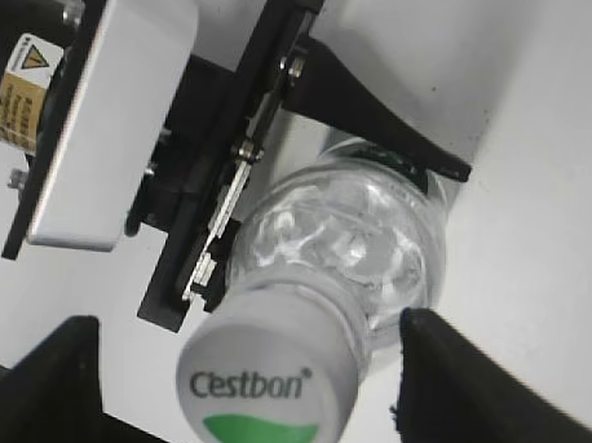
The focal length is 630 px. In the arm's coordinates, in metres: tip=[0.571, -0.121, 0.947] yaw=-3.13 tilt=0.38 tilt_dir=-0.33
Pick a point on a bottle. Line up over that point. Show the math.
Bottle: at (340, 248)
Spot straight below the gripper: (250, 363)
Gap right in the image ≈ 0.009 m
Gap up in the image ≈ 0.013 m
Image right, in the arm's axes = (cos(yaw), sin(yaw)) = (cos(-3.13), sin(-3.13)) = (-1.000, -0.012)
Image up, in the arm's axes = (-sin(yaw), cos(yaw)) = (0.012, -1.000)
Move = gap right × image right + gap up × image up = 0.009 × (-1.000, -0.012) + 0.013 × (0.012, -1.000) = (-0.009, -0.013) m
Goal = tip + move = (0.571, -0.121) + (-0.009, -0.013) = (0.562, -0.134) m
Length of the move = √((-0.009)² + (-0.013)²) = 0.016 m
Lined up to begin with (within 0.02 m)? 0.016 < 0.02, so yes
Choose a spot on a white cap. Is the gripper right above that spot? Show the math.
White cap: at (266, 377)
Spot straight below the gripper: (250, 363)
Gap right in the image ≈ 0.007 m
Gap up in the image ≈ 0.005 m, after correcting for the viewing angle (in raw pixels, the point is below the landing spot)
Image right, in the arm's axes = (cos(yaw), sin(yaw)) = (cos(-3.13), sin(-3.13)) = (-1.000, -0.012)
Image up, in the arm's axes = (-sin(yaw), cos(yaw)) = (0.012, -1.000)
Move = gap right × image right + gap up × image up = 0.007 × (-1.000, -0.012) + 0.005 × (0.012, -1.000) = (-0.007, -0.005) m
Goal = tip + move = (0.571, -0.121) + (-0.007, -0.005) = (0.564, -0.126) m
Length of the move = √((-0.007)² + (-0.005)²) = 0.009 m
Lined up (within 0.02 m)? 0.009 < 0.02, so yes
